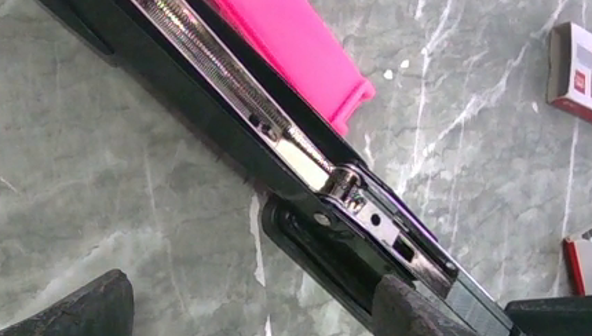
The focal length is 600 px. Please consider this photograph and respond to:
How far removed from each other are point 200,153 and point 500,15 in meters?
0.17

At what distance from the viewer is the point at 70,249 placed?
0.17 metres

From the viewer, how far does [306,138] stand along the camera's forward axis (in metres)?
0.19

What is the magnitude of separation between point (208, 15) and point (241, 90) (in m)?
0.02

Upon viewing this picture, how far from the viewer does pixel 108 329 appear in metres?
0.12

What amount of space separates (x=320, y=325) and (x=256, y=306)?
2.7cm

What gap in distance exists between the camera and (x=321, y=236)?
19.7 centimetres

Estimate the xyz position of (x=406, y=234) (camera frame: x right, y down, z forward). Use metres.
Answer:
(0.037, 0.023, 0.200)

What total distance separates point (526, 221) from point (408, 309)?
18.7cm

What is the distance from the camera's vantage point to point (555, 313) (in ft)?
0.70

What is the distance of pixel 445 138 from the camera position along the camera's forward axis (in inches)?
10.10

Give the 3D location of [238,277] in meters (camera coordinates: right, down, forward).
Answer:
(-0.019, 0.037, 0.195)

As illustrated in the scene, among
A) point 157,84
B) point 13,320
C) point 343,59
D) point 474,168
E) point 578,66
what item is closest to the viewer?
point 13,320

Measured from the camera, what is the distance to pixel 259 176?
7.58 inches

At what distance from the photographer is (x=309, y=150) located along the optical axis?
0.618ft

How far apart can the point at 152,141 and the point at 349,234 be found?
0.07 meters

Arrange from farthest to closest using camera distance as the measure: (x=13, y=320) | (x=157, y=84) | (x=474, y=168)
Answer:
(x=474, y=168)
(x=157, y=84)
(x=13, y=320)

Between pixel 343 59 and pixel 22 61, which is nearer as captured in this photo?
pixel 22 61

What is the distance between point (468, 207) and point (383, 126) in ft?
0.18

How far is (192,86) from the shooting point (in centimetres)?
17.3

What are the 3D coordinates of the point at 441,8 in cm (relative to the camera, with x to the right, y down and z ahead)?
(6.3, -6.8, 26.5)

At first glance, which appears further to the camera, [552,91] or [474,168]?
[552,91]

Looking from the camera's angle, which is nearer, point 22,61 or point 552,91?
point 22,61
